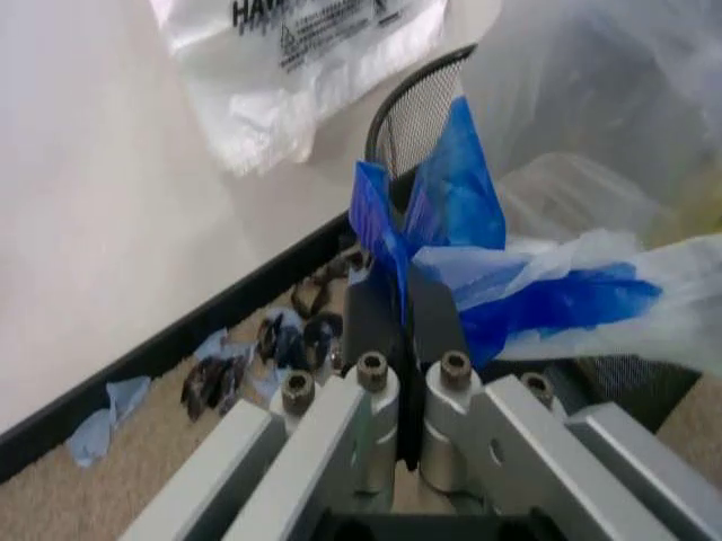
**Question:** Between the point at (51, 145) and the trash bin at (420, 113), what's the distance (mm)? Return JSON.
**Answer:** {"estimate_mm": 362}

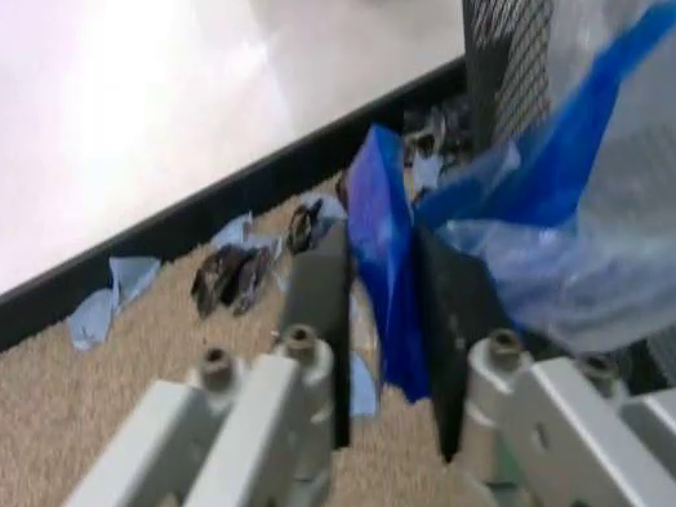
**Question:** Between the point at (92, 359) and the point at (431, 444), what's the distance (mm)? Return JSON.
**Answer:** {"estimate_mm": 351}

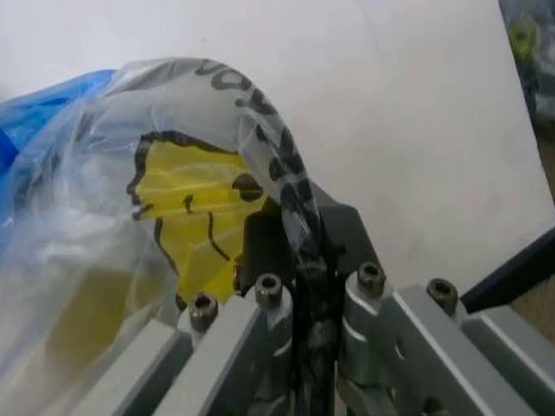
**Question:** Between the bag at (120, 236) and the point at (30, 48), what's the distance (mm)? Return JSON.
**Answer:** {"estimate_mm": 272}

